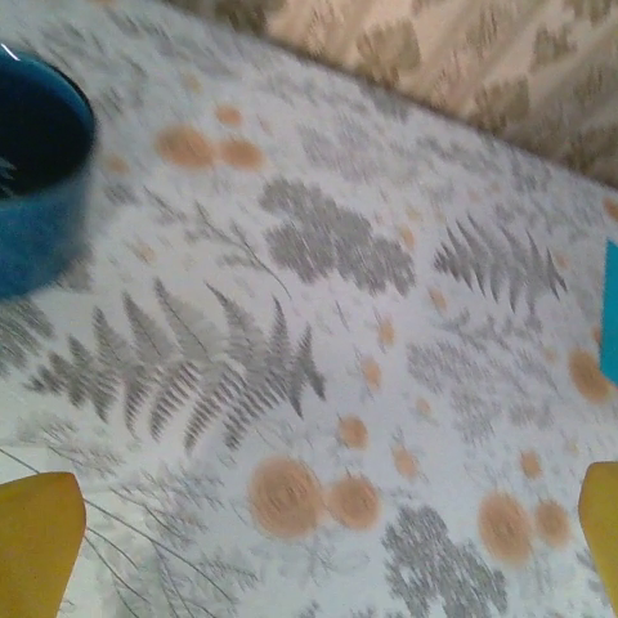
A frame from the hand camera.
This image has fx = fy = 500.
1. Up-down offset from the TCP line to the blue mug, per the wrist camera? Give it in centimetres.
up: 4.7 cm
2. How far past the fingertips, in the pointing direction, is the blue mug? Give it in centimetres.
17.1 cm
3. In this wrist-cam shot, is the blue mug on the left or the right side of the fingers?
left
